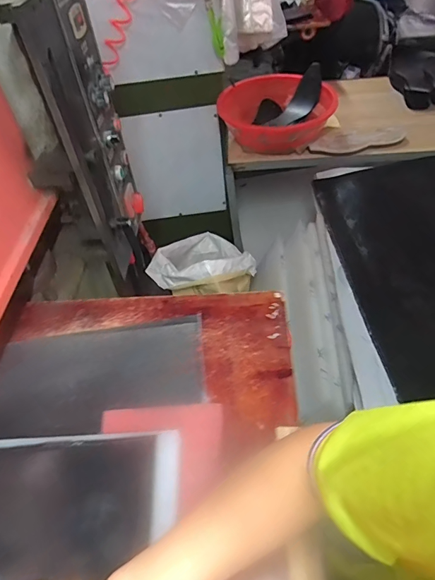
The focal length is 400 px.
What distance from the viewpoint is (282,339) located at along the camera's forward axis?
603 mm

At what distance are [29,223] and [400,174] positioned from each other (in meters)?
1.060

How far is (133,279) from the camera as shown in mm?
1220

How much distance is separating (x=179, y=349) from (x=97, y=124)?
17.48 inches

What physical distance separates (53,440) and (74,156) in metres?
0.425

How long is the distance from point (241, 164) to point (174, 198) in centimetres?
47.4

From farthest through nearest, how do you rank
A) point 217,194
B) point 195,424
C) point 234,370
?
1. point 217,194
2. point 234,370
3. point 195,424

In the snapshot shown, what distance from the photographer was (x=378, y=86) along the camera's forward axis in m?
1.716

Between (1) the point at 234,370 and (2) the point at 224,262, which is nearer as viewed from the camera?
(1) the point at 234,370

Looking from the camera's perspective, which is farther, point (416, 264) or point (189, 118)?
point (189, 118)

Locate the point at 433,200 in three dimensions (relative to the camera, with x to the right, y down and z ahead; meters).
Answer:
(0.608, -0.251, 1.123)

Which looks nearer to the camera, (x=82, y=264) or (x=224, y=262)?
(x=82, y=264)

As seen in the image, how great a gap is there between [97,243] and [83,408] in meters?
0.351

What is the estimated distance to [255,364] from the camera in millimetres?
577

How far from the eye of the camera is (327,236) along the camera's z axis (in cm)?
111.0

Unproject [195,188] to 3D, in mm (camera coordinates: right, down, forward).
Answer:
(-96, -450, 1767)

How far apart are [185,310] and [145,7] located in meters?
1.115

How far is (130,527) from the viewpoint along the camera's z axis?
1.342 ft

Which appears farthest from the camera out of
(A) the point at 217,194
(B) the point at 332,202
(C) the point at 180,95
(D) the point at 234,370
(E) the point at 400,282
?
(A) the point at 217,194

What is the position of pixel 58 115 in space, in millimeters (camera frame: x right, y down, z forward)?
(-234, -257, 584)

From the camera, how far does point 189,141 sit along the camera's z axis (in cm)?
161.5

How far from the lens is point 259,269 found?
4.510 ft

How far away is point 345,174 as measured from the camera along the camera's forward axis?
125.0cm
